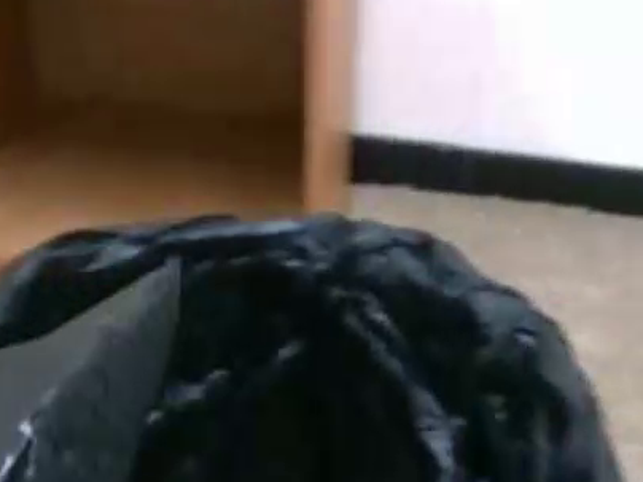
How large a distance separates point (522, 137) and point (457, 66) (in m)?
0.107

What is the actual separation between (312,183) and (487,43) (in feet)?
1.174

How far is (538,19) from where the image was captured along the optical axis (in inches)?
35.47

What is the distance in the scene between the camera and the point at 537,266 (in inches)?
34.64

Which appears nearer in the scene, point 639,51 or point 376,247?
point 376,247

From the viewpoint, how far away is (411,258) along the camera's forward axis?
0.333m

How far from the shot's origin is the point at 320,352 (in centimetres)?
35.2

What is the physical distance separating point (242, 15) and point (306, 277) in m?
0.599

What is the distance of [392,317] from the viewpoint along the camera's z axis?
0.333 metres

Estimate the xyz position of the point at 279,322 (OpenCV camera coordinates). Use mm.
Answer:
(-18, 28, 354)

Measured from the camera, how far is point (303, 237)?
0.348 metres

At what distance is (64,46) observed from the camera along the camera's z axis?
0.939m

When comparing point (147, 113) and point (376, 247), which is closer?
point (376, 247)

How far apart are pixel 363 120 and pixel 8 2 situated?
40.0 cm

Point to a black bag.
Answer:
(451, 438)

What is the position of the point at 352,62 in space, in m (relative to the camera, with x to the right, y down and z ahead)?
(0.040, -0.158, 0.939)

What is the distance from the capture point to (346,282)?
0.341m
